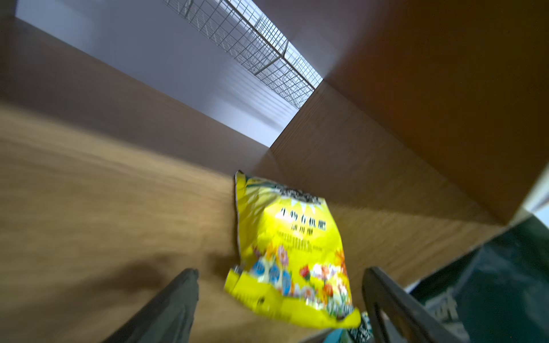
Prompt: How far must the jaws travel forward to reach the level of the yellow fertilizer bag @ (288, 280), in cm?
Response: 1.4 cm

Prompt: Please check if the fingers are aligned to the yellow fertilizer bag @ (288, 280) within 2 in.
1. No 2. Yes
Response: 2

